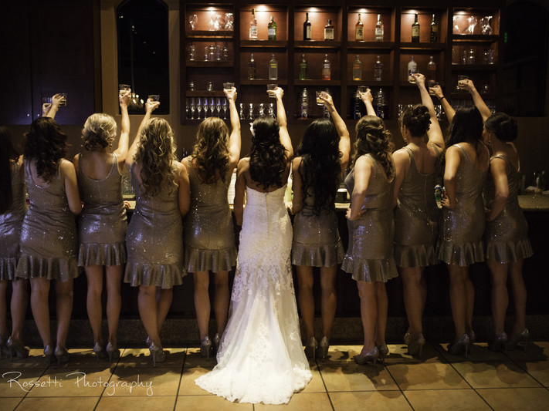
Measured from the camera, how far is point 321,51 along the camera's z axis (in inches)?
206

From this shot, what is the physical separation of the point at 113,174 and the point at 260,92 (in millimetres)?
2102

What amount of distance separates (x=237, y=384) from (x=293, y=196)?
1.23 metres

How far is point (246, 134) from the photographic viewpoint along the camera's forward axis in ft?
18.0

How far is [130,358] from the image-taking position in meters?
3.75

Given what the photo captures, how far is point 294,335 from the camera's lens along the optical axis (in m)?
3.44

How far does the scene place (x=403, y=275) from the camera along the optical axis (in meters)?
3.77

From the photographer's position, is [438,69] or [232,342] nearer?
[232,342]

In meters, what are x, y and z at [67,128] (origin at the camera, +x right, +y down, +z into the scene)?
(-2.09, -0.78, 5.42)

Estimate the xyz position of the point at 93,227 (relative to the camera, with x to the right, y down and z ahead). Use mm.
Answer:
(-1192, 143, 3549)

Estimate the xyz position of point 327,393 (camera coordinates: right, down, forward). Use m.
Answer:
(0.31, 1.12, 3.23)

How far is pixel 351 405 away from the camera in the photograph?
3.09 m

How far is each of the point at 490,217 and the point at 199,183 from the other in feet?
6.66

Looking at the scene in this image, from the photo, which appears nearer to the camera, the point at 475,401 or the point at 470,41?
the point at 475,401

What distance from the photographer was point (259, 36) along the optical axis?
5178 mm

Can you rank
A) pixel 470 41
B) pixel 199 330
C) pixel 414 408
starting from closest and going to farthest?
pixel 414 408 → pixel 199 330 → pixel 470 41

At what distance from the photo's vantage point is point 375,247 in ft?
11.4

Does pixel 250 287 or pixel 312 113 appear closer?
pixel 250 287

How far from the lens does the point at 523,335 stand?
3.91m

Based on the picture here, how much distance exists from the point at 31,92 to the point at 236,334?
10.1 feet

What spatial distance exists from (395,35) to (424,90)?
3.28 feet

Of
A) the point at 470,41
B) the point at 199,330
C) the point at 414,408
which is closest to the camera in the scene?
the point at 414,408

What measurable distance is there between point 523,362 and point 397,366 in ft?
2.95
